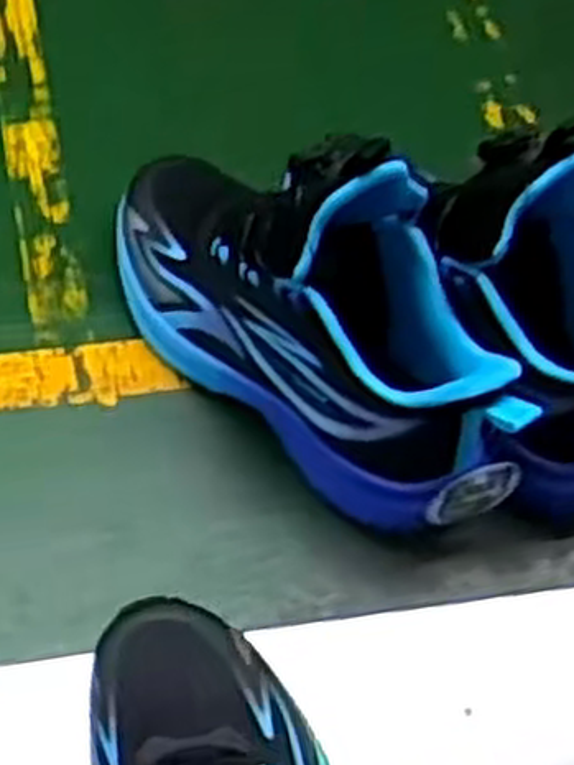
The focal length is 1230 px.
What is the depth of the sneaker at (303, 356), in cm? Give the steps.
Opposite edges: (198, 159), (401, 537)
Physical span across the view ≈ 20.8 cm
Apparent span = √((401 - 198)² + (537 - 159)²) = 429 px
Depth = focal length · physical span / apparent span = 1230 · 20.8 / 429 = 59.6 cm
